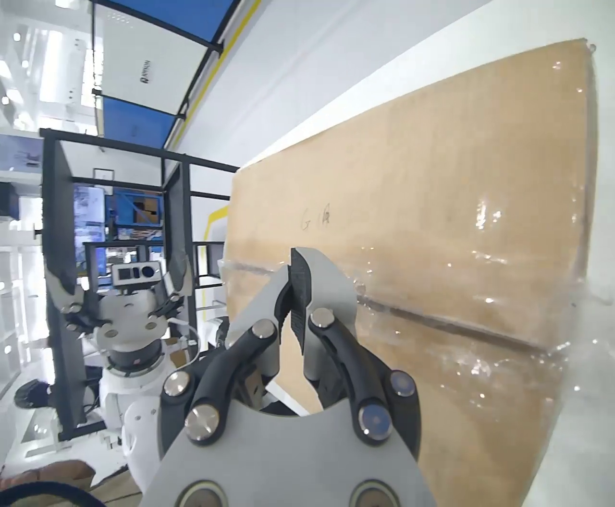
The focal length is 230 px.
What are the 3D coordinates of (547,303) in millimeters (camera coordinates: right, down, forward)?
(104, 20, 89)

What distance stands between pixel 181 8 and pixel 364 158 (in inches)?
102.38

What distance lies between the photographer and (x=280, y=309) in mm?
98

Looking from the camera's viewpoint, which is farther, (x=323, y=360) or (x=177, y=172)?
(x=177, y=172)

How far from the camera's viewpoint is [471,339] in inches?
4.31

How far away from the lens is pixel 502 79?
9.5 centimetres

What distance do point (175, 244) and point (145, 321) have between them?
653 millimetres

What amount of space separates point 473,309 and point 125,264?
0.395 meters

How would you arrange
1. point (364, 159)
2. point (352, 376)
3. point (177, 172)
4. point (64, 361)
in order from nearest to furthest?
1. point (352, 376)
2. point (364, 159)
3. point (64, 361)
4. point (177, 172)

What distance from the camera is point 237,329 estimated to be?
0.087 metres

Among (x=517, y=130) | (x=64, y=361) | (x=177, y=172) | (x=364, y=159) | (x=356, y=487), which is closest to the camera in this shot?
(x=356, y=487)

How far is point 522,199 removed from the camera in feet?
0.307

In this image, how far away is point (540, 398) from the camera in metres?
0.090

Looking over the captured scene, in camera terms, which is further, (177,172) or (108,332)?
(177,172)

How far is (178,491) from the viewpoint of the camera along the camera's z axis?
0.143ft

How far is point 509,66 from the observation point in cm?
9.2

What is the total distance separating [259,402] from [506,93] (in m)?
0.167

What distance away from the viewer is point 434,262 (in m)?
0.121

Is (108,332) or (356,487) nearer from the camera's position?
(356,487)

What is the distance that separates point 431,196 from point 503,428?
0.116 metres

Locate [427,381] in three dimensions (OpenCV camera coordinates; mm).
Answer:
(71, 70, 125)

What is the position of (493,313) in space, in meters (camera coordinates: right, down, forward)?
(0.090, 0.027, 0.102)

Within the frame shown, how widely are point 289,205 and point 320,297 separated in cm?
14.6
